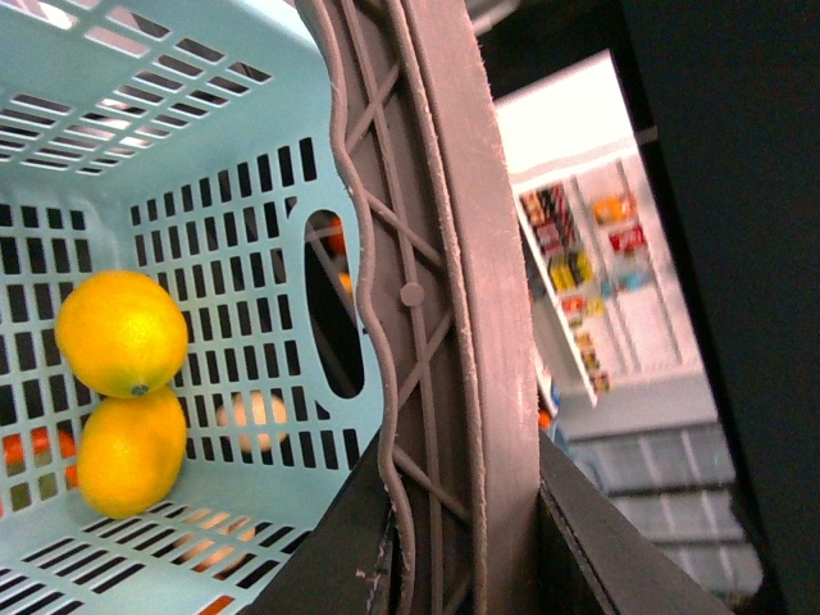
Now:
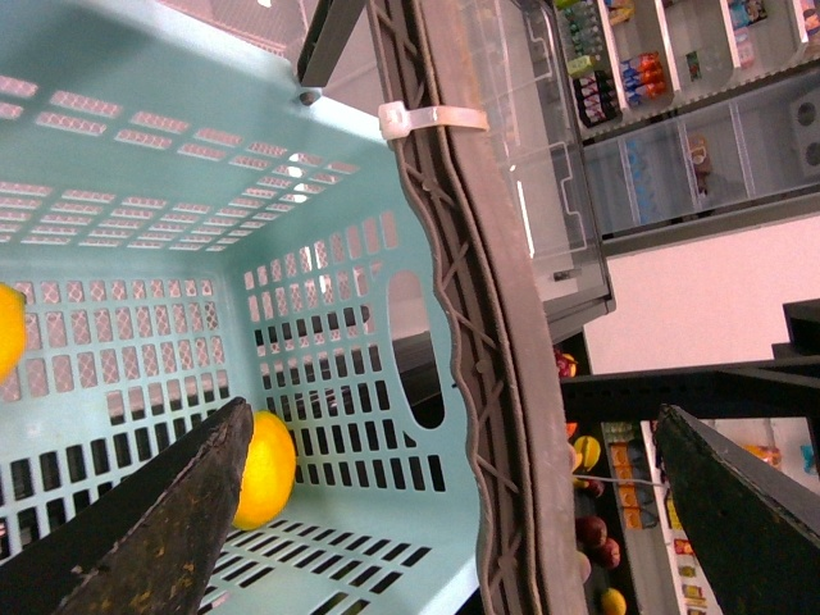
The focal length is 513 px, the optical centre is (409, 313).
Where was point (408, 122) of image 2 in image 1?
moved
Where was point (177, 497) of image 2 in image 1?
on the gripper
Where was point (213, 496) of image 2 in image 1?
on the gripper
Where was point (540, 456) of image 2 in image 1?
moved
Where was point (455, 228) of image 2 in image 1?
moved
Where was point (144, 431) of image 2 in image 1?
out of view
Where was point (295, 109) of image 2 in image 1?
out of view
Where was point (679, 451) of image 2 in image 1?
on the gripper
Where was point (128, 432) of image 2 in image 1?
out of view
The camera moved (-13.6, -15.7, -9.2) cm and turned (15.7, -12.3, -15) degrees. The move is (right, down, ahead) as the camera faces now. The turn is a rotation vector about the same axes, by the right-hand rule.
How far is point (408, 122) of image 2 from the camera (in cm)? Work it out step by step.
In image 1: it moved, so can't triangulate
Estimated depth: about 11.8 cm
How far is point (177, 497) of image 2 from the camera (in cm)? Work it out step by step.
In image 1: it moves with the camera, so can't triangulate
Estimated depth: about 7.4 cm
